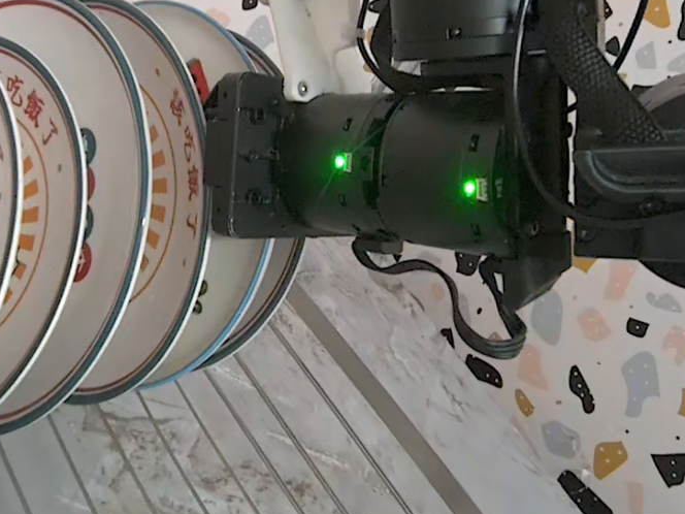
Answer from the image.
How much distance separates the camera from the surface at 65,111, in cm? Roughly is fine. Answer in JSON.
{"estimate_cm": 28}
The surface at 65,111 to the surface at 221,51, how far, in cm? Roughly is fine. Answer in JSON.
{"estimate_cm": 11}
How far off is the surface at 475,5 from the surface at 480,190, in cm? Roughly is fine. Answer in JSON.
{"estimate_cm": 6}
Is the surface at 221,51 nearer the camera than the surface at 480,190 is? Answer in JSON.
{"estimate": false}
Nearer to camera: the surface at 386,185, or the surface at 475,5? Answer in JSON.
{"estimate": "surface at 475,5"}
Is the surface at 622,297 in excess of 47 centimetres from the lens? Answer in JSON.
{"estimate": true}
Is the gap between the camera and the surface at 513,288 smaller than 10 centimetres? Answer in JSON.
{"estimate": false}
